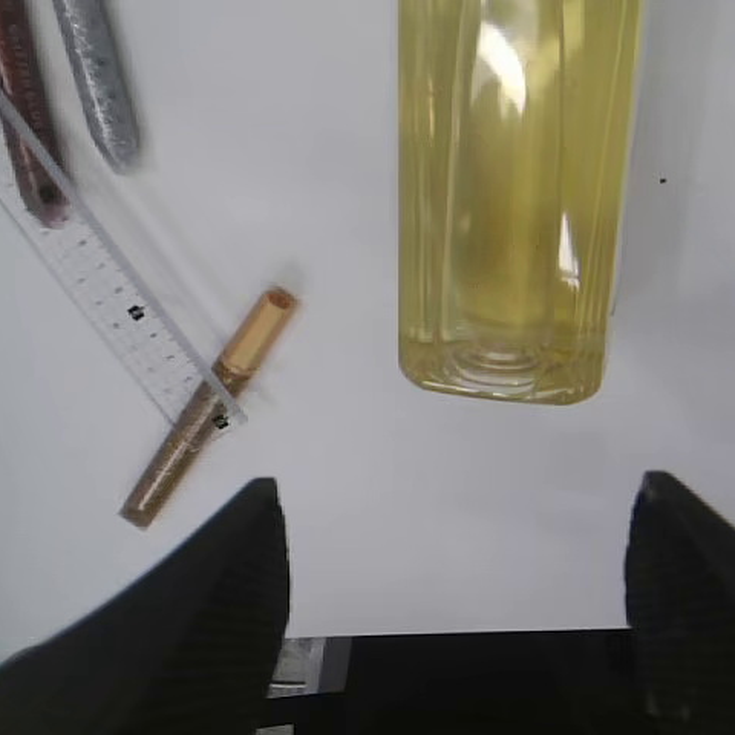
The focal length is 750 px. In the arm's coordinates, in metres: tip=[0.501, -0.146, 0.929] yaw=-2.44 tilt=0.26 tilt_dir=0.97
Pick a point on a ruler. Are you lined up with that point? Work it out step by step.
Ruler: at (89, 261)
Where the gripper would land: (530, 279)
Gap right in the image: about -0.161 m
Gap up in the image: about -0.023 m, after correcting for the viewing angle (in raw pixels, the point is above the landing spot)
Image right, in the arm's axes = (cos(yaw), sin(yaw)) = (cos(-2.44), sin(-2.44)) = (-0.764, -0.645)
Image up, in the arm's axes = (-sin(yaw), cos(yaw)) = (0.645, -0.764)
Move = gap right * image right + gap up * image up = -0.161 * (-0.764, -0.645) + (-0.023) * (0.645, -0.764) = (0.108, 0.121) m
Goal = tip + move = (0.501, -0.146) + (0.108, 0.121) = (0.609, -0.025) m
Distance to move = sqrt(0.108^2 + 0.121^2) = 0.162 m
Lined up (within 0.02 m)? 0.162 >= 0.02, so no
